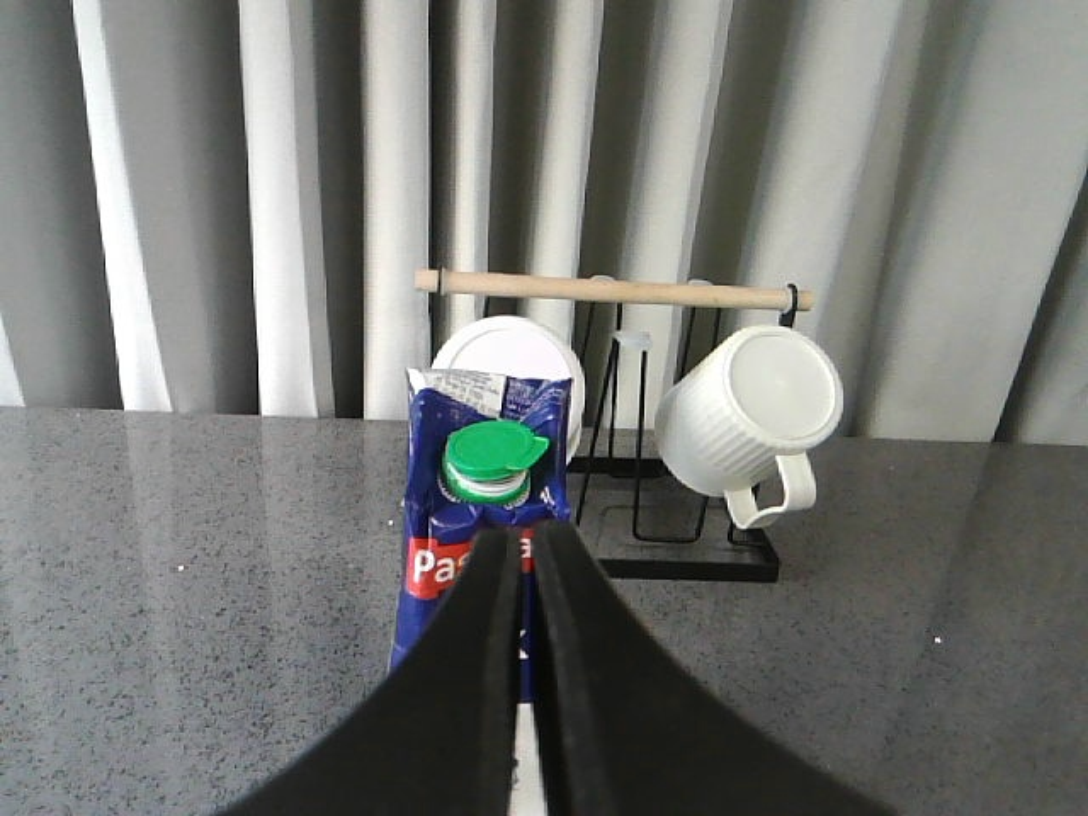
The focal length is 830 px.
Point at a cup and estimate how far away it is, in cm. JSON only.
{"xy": [742, 420], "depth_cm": 44.6}
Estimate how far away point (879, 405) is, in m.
0.75
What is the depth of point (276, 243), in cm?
60.9
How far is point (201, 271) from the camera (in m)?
0.64
